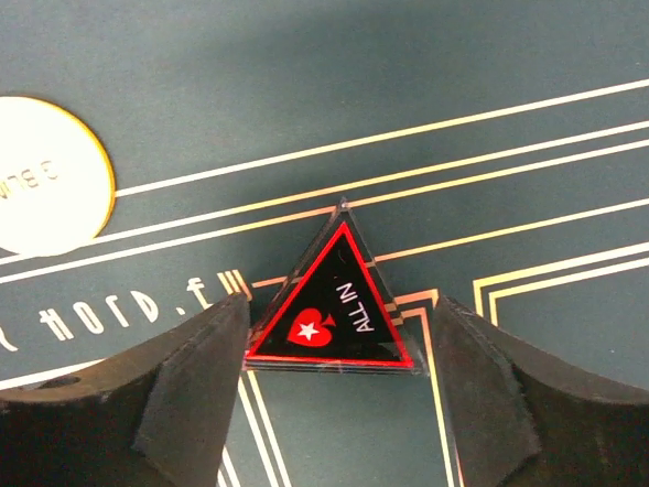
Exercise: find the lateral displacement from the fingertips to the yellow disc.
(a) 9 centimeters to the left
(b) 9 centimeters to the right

(a) 9 centimeters to the left

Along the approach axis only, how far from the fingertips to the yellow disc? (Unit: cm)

2 centimeters.

